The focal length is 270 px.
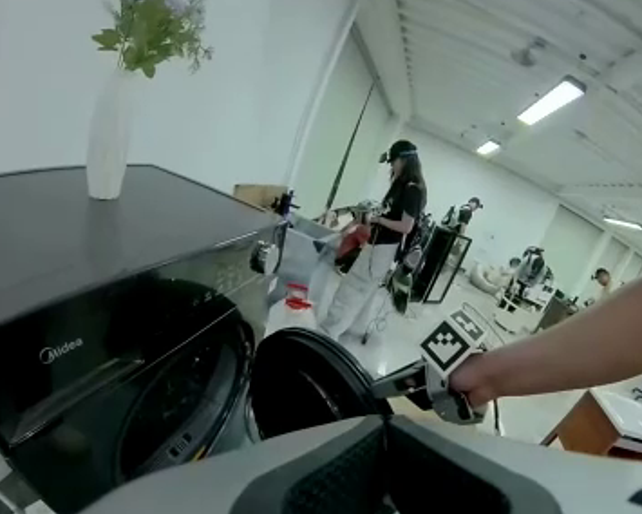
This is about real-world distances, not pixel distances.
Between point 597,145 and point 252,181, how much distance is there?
148.26 inches

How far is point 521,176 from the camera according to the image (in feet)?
13.013

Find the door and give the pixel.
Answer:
(304, 380)

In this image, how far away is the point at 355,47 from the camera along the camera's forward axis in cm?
247.6

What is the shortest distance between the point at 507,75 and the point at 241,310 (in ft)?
10.779

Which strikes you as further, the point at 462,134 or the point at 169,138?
the point at 462,134

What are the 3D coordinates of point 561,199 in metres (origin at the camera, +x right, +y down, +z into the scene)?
(4.185, -1.166, 3.679)

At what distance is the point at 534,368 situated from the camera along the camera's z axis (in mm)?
259

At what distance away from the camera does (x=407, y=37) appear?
252.0cm

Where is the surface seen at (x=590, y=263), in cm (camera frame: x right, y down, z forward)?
(475.3, -2.4, 342.1)

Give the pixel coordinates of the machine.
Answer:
(78, 299)

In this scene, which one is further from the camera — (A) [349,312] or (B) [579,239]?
(B) [579,239]

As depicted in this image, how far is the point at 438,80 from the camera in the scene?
3.126m

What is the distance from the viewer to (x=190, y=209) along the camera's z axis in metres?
0.514

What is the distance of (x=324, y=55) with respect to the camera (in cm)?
185.5

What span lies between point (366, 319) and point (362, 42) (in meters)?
2.838

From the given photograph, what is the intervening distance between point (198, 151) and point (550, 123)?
369.2 centimetres

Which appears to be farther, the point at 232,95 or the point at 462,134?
the point at 462,134

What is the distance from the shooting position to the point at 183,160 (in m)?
1.187
